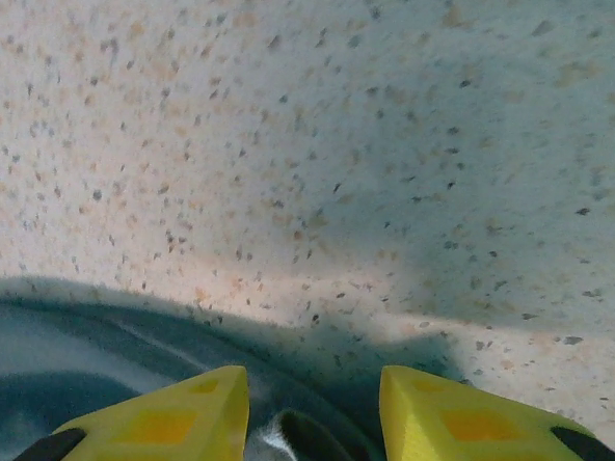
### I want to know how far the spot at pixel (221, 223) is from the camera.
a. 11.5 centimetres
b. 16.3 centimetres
a

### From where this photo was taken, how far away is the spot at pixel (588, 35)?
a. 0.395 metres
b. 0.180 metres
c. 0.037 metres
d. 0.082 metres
d

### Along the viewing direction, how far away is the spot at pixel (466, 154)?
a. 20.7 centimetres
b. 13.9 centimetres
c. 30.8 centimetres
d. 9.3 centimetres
d

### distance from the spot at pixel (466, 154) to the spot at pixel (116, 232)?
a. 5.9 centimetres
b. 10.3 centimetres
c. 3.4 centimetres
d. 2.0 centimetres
b

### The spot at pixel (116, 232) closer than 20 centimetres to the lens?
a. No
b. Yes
b

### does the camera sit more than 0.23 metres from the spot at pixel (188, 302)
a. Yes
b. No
b

